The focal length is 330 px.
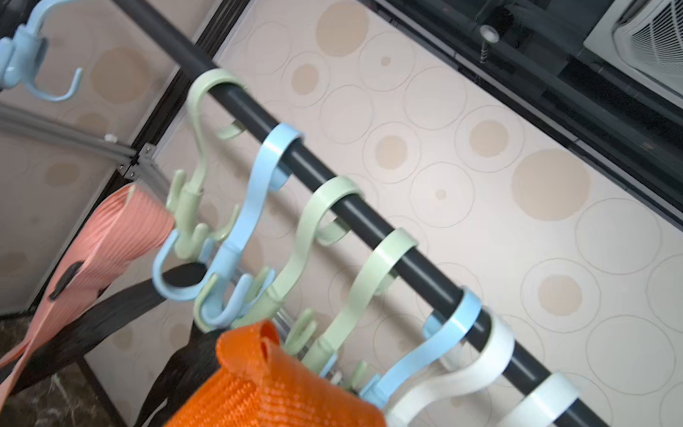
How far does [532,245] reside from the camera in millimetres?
514

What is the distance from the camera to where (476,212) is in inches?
21.28

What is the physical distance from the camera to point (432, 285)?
182 mm

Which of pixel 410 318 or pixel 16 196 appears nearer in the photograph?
pixel 410 318

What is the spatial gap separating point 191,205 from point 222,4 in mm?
600

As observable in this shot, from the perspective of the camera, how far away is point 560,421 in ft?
0.54

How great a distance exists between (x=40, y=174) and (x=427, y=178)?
2.371 ft

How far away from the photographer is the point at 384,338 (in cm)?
56.5

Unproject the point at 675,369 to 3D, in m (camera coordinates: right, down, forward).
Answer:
(0.461, 0.202, 0.455)

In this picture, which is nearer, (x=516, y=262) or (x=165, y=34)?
(x=165, y=34)

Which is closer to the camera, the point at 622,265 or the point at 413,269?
the point at 413,269

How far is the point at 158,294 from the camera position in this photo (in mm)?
230

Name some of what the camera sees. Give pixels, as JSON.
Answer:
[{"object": "pale green hook", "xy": [304, 326]}]

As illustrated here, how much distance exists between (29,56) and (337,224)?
288mm

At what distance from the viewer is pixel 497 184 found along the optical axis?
0.54m

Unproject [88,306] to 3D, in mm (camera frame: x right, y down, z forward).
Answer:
(-186, 64, 230)

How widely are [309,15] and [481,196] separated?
18.15 inches

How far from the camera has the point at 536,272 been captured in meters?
0.51
